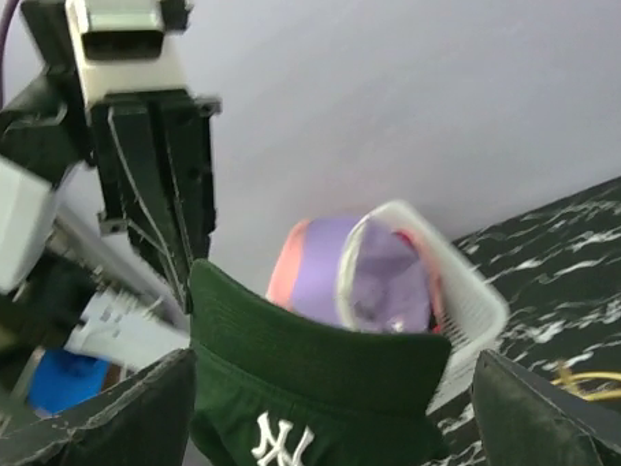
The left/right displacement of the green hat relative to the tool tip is 0.5 inches to the left.
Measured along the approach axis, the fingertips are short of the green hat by 2.0 inches.
